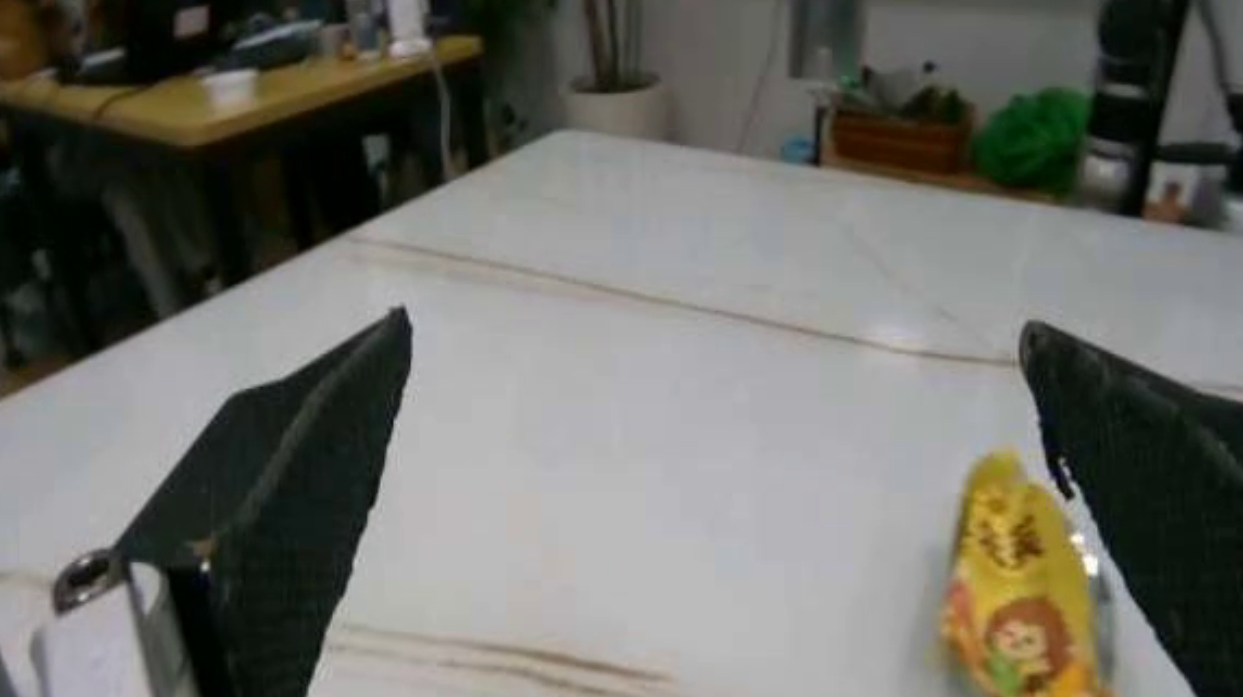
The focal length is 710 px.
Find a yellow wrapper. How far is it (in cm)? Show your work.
Location: (1026, 611)
Edges: (938, 623), (1092, 594)
Span in pixels = √((1092 - 938)² + (623 - 594)²) = 157 px
Real span ≈ 6.3 cm
Depth = focal length · real span / span in pixels = 710 · 6.3 / 157 = 28.5 cm
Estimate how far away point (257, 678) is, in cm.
7.5
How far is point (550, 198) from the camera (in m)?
0.809
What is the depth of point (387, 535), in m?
0.406
